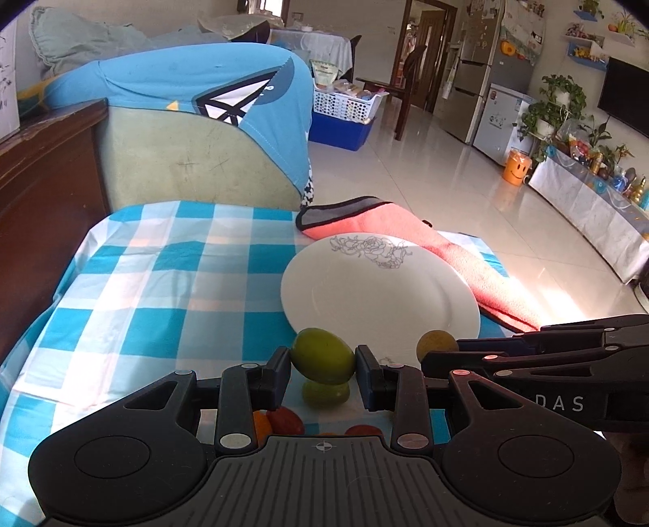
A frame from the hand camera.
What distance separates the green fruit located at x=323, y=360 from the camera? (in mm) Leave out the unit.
138
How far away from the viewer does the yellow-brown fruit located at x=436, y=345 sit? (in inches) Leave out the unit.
7.0
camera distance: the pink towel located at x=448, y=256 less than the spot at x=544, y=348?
No
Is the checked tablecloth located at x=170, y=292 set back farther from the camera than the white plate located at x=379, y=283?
No
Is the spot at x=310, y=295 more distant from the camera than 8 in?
Yes
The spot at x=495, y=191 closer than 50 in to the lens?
No
